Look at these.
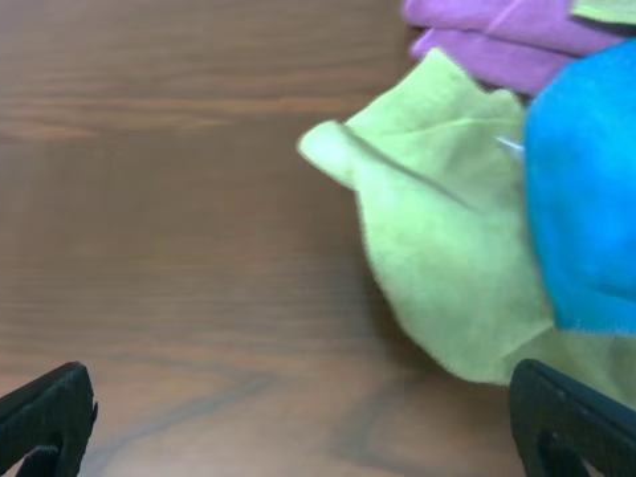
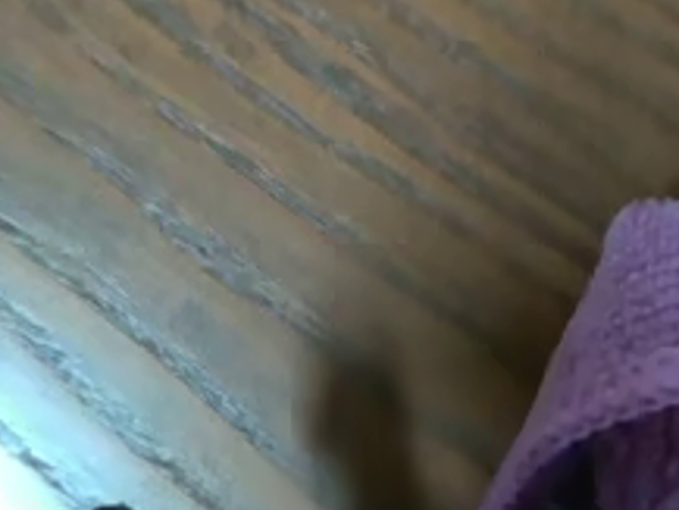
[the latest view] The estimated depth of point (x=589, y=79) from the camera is 12.0 cm.
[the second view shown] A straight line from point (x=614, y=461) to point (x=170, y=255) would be 5.7 cm long.
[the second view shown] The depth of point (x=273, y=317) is 12.5 cm.
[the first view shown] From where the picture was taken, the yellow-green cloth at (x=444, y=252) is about 20.4 cm away.
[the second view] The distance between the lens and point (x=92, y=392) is 12.7 cm.
